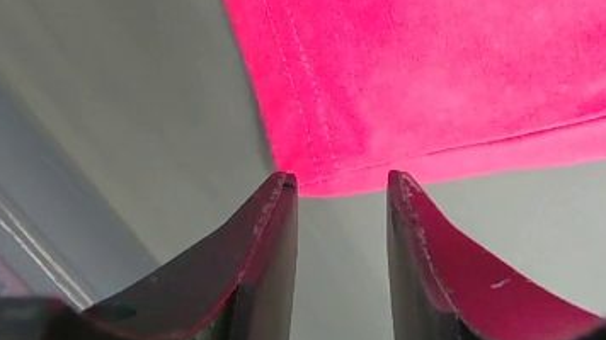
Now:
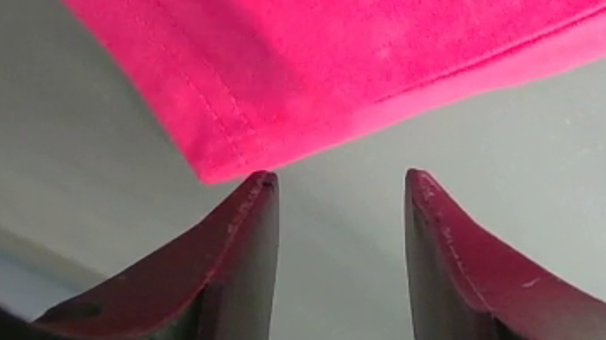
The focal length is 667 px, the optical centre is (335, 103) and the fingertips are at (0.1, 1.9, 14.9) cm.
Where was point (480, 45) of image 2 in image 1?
[511, 125]
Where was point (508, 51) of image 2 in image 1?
[530, 134]
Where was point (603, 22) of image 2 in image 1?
[601, 128]
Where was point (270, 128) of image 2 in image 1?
[347, 157]
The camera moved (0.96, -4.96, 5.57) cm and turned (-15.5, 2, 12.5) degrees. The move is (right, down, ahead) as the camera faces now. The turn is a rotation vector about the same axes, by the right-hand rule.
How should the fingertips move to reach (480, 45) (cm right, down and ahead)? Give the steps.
Match in image 1: (511, 125)
Lens distortion: small
Without the rotation = (511, 125) rotated by (15.5, -2, -12.5) degrees = (473, -94)
Parallax in y = -94 - 45 = -139 px
Pixels from centre = -94 - 103 = -197 px
Depth = (focal length · move down - pixels from centre · move ahead) / parallax = (667 · (-4.96) - (-197) · 5.57) / (-139) = (-3308.32 - (-1097.29)) / (-139) = -2211.03 / (-139) = 15.9 cm
Right of the camera = (x - centre x) · depth / focal length = (480 - 335) · 15.9 / 667 = 3.5 cm
Down from the camera = (y - centre y) · depth / focal length = (45 - 103) · 15.9 / 667 = -1.4 cm
From the fingertips = (right, down, depth) - fingertips = (3.5, -1.4, 15.9) - (0.1, 1.9, 14.9) = (3.4, -3.3, 1.0) cm
Between the fingers? no
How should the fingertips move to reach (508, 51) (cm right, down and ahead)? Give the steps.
Match in image 1: (530, 134)
Lens distortion: small
Without the rotation = (530, 134) rotated by (15.5, -2, -12.5) degrees = (493, -89)
Parallax in y = -89 - 51 = -140 px
Pixels from centre = -89 - 103 = -192 px
Depth = (focal length · move down - pixels from centre · move ahead) / parallax = (667 · (-4.96) - (-192) · 5.57) / (-140) = (-3308.32 - (-1069.44)) / (-140) = -2238.88 / (-140) = 16.0 cm
Right of the camera = (x - centre x) · depth / focal length = (508 - 335) · 16.0 / 667 = 4.1 cm
Down from the camera = (y - centre y) · depth / focal length = (51 - 103) · 16.0 / 667 = -1.2 cm
From the fingertips = (right, down, depth) - fingertips = (4.1, -1.2, 16.0) - (0.1, 1.9, 14.9) = (4.0, -3.1, 1.1) cm
Between the fingers? no
